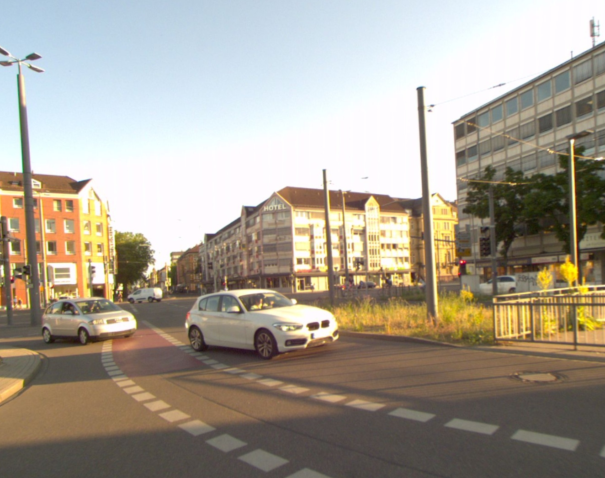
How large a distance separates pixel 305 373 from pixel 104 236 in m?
71.0

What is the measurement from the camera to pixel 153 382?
7677 mm

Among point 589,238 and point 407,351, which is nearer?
point 407,351

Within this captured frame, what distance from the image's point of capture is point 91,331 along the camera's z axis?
13244 mm

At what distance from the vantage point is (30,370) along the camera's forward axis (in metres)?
9.60

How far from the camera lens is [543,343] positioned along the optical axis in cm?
766

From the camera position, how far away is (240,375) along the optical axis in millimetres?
7625

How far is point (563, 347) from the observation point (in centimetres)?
672

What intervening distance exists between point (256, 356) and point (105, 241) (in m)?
69.5

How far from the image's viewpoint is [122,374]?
8.75m

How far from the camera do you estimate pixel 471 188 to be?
47009mm

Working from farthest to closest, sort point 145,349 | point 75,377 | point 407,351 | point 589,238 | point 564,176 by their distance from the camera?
point 589,238 → point 564,176 → point 145,349 → point 75,377 → point 407,351

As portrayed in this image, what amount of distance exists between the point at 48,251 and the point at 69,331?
5815 cm

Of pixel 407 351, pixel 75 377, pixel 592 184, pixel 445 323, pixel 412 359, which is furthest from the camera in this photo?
pixel 592 184

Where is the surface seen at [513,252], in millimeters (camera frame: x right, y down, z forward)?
(21615, 1454, 41134)

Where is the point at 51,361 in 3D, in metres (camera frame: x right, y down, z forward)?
(-6.70, 3.36, 11.36)

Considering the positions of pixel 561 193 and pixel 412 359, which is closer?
pixel 412 359

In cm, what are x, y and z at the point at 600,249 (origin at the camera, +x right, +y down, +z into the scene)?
(2351, 91, 3127)

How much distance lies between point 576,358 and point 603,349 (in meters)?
0.45

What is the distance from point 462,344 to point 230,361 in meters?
5.00

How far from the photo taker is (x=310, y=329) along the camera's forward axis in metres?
8.14

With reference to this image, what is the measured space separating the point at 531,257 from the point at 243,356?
35943mm

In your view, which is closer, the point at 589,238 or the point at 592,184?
the point at 592,184
